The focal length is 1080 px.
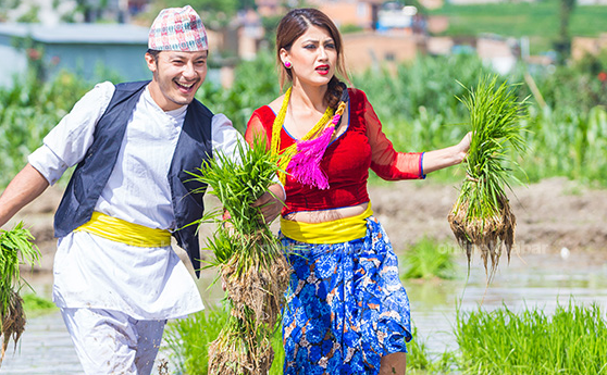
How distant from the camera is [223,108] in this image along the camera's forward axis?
18.7 meters

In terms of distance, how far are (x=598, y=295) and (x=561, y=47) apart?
7178cm

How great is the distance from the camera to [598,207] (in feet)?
47.5

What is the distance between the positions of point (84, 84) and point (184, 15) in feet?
62.2

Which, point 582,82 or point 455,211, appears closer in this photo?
point 455,211

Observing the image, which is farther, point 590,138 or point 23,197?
point 590,138

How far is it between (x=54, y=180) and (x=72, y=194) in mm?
96

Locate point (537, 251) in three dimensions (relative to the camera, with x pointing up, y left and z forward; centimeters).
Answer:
(-76, -277, 1274)

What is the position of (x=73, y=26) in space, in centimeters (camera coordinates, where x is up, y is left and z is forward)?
(725, 1037, 4901)

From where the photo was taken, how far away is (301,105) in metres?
5.10

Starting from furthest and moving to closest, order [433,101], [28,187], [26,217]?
[433,101] > [26,217] > [28,187]

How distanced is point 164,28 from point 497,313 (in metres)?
3.03

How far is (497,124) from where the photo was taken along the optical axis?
5184 millimetres

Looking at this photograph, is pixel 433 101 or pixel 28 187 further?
pixel 433 101

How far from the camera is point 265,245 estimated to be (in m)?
4.75

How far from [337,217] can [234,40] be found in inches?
2595

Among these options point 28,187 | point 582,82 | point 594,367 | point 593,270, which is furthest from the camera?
point 582,82

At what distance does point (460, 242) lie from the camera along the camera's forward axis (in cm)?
531

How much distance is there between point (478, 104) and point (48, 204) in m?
11.4

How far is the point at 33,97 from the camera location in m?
20.4

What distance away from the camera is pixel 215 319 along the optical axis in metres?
6.73

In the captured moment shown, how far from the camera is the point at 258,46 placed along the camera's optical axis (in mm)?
79145

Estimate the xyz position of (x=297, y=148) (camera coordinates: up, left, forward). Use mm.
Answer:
(179, 27, 4960)
